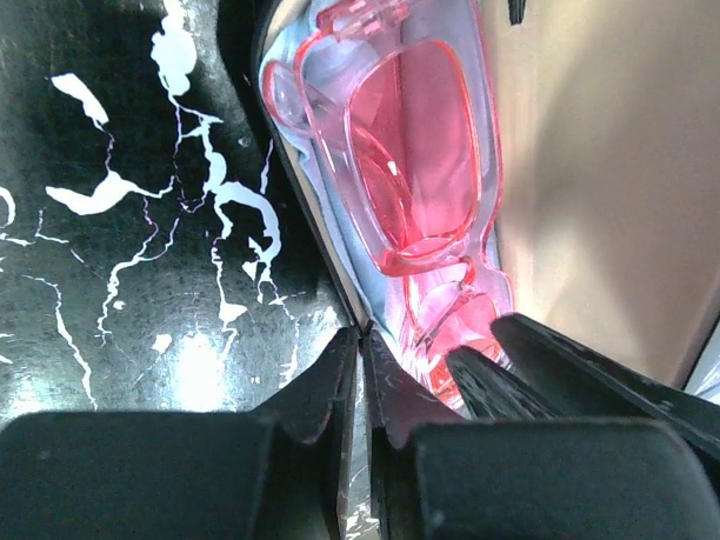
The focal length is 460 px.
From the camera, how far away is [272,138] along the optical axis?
113 mm

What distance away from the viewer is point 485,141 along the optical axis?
11.7 cm

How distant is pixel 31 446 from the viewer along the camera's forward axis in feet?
0.106

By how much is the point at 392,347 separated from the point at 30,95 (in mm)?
108

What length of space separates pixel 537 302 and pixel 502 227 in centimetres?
3.2

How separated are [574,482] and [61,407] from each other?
0.140m

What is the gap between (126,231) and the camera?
0.356 feet

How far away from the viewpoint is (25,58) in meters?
0.083

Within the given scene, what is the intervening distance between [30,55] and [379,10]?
67mm

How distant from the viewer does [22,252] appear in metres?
0.100

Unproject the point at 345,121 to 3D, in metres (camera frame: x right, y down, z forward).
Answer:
(-0.003, -0.034, 0.105)

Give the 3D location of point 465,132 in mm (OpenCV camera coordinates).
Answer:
(26, -34, 115)

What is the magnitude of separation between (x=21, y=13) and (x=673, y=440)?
0.358 ft

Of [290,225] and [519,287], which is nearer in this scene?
[290,225]

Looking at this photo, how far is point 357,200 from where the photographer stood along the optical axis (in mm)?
112

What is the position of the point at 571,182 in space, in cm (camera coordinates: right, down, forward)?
(6.1, -2.5, 13.1)

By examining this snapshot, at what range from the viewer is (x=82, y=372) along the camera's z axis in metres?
0.124

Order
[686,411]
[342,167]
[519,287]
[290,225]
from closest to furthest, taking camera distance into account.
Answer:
[686,411], [342,167], [290,225], [519,287]

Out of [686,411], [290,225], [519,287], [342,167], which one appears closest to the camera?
[686,411]

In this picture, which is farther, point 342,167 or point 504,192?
point 504,192

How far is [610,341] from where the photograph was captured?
138 millimetres

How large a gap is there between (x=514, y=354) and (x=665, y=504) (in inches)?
4.08
